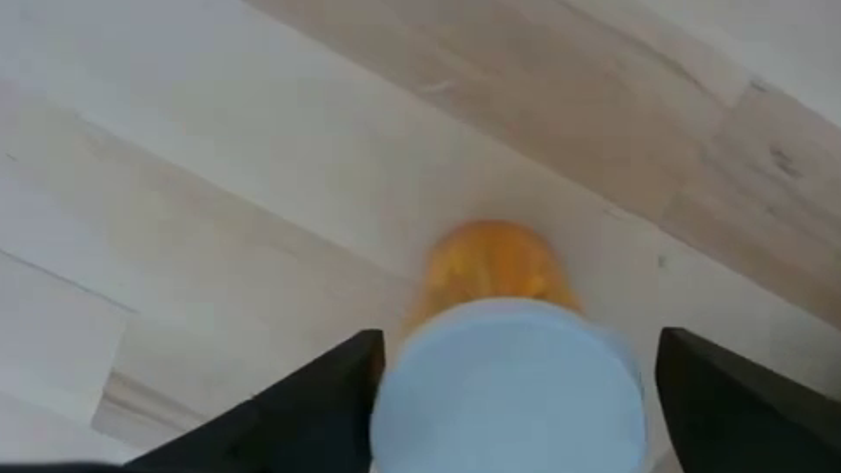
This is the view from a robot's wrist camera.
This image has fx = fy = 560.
Query: From where the fingers are now, what move reaches the orange medicine bottle located at [490, 263]? Give all three directions. Roughly is fine. Answer in a sentence.
Result: 6 mm left, 11 mm up and 20 mm forward to get there.
